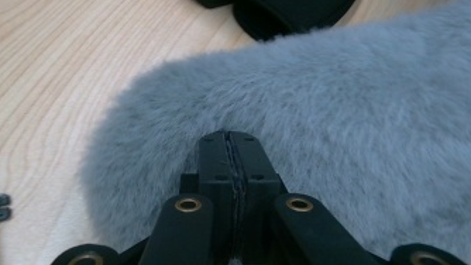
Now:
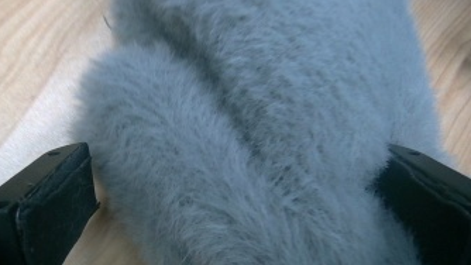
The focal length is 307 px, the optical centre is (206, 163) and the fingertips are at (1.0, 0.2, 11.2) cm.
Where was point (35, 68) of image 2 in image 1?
[73, 150]
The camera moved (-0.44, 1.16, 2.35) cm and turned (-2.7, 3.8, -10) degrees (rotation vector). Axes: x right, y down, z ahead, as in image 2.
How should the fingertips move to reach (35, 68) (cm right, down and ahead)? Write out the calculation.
Match in image 1: (73, 150)
Lens distortion: small
Without the rotation = (73, 150) rotated by (2.7, -3.8, 10) degrees = (53, 109)
Shift in y = 109 − 68 = 41 px
Pixels from centre = 109 − 163 = -54 px
Depth = (focal length × move down − pixels from centre × move ahead) / shift = (307 × 1.16 − (-54) × 2.35) / 41 = (356.12 − (-126.9)) / 41 = 483.02 / 41 = 11.8 cm
Right of the camera = (x − centre x) × depth / focal length = (35 − 206) × 11.8 / 307 = -6.6 cm
Down from the camera = (y − centre y) × depth / focal length = (68 − 163) × 11.8 / 307 = -3.7 cm
Offset = (right, down, depth) − fingertips = (-6.6, -3.7, 11.8) − (1.0, 0.2, 11.2) = (-7.6, -3.9, 0.6) cm
Between the fingers? no
